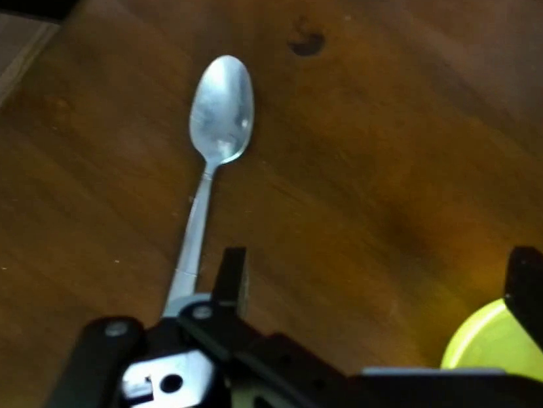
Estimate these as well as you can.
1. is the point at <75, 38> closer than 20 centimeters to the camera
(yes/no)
no
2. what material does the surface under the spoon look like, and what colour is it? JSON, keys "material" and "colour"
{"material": "wood", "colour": "brown"}
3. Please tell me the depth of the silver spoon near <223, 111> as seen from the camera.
25 centimeters
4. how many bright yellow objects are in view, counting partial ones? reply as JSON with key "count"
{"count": 1}
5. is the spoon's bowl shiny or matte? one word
Shiny
